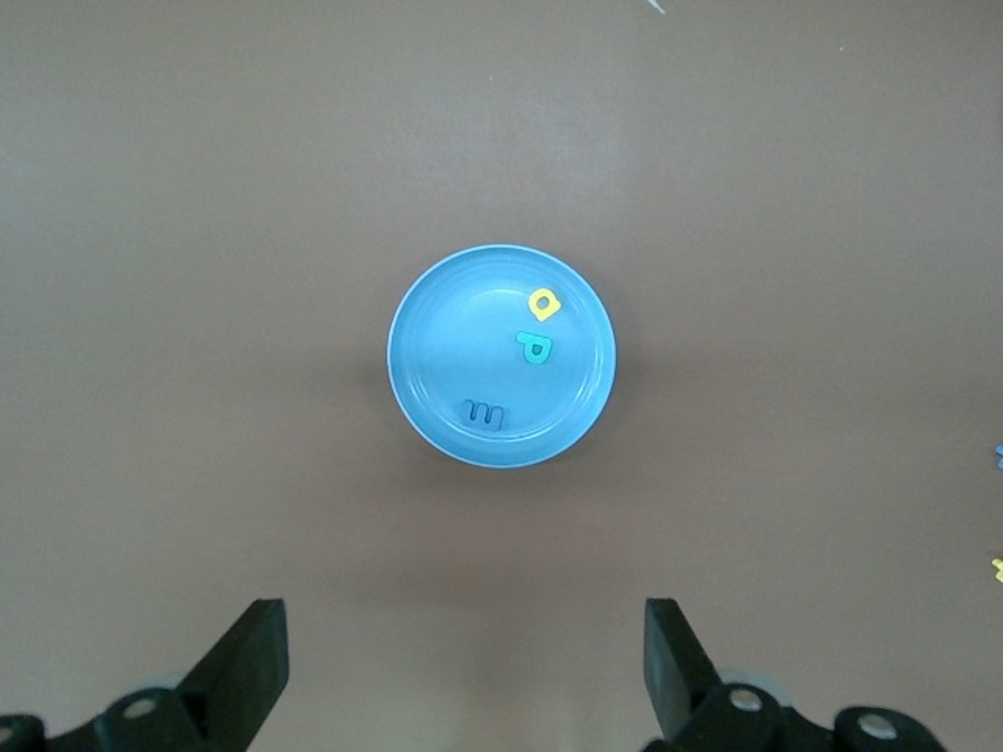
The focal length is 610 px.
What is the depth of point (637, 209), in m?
0.519
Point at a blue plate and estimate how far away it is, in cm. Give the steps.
Position in the image: (503, 345)
Endpoints: (387, 356), (615, 356)
Size in the image = 615 - 387 = 228 px
Actual size ≈ 19.6 cm
Distance from the camera = focal length * actual size / size in the image = 610 * 19.6 / 228 = 52.4 cm
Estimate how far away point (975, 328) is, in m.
0.538
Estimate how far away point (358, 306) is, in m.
0.541
